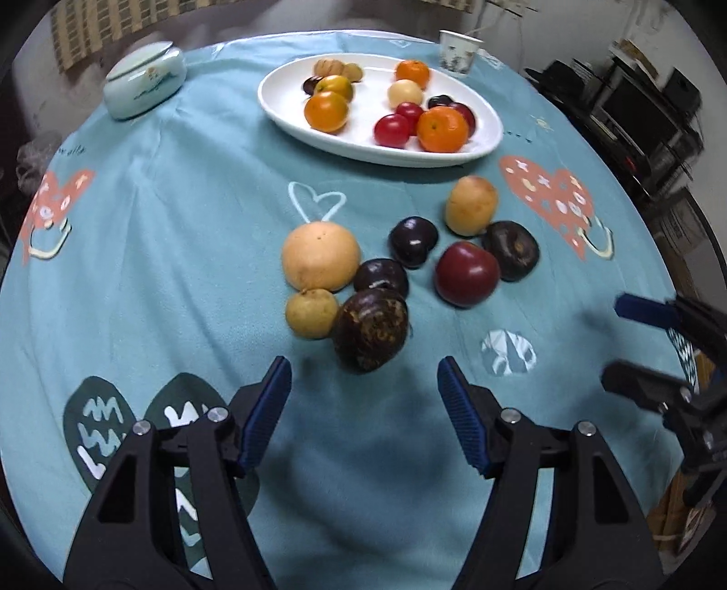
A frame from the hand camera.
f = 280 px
Distance of the red plum @ (466, 273) from the lens, in inches? 5.8 inches.
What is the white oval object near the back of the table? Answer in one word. Plate
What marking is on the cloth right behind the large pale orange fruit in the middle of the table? There is a white outline of a heart.
Find the depth of the spot at (414, 256). Use inches. 6.5 inches.
At what distance from the camera does the tan fruit @ (470, 205) appear, in inches? 6.7 inches.
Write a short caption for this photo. Robot gripper over assorted fruit on a table
What's the range from the camera to the speckled dark fruit @ (370, 329), in inches? 5.0 inches.
